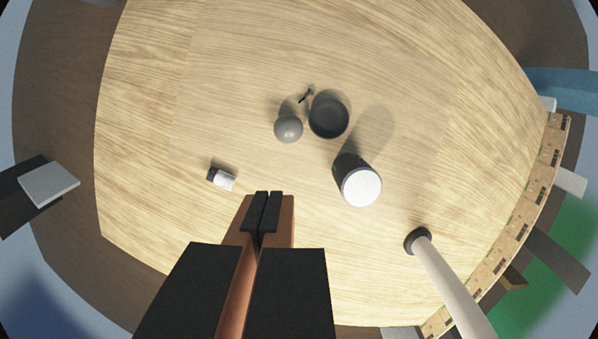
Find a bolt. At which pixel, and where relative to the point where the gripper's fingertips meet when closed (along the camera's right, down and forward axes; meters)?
[307,95], offset (0.031, -0.162, 0.273)

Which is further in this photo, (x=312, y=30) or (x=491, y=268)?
(x=491, y=268)

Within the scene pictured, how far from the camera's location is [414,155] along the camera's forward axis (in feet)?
1.414

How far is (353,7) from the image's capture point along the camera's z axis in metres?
0.331

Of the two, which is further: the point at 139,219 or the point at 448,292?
the point at 139,219

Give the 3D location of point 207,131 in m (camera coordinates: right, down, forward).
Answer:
(-0.194, -0.082, 0.410)

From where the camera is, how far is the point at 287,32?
1.148 ft

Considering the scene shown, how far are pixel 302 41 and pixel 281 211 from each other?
14.98 inches

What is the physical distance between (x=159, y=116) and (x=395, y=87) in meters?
0.529

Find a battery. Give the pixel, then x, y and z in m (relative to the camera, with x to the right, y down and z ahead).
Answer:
[221, 178], at (-0.161, 0.018, 0.411)

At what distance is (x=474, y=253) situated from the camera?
553 millimetres

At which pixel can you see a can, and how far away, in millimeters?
[356, 180], 330 millimeters

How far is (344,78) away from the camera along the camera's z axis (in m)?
0.381

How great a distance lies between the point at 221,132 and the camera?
41.2cm

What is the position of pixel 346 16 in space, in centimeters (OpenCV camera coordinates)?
(9.7, -31.1, 33.9)

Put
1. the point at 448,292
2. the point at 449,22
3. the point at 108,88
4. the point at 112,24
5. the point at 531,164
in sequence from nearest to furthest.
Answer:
the point at 448,292 < the point at 449,22 < the point at 108,88 < the point at 531,164 < the point at 112,24

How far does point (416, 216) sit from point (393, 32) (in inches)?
17.77

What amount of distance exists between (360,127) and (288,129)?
156mm

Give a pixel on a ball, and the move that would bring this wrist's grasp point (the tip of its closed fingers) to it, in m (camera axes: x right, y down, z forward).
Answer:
[288, 128], offset (-0.004, -0.091, 0.247)

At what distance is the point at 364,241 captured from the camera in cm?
50.4

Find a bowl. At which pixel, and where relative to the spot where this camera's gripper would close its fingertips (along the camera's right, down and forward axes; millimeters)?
(328, 118), offset (73, -123, 293)

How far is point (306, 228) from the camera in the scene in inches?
19.16
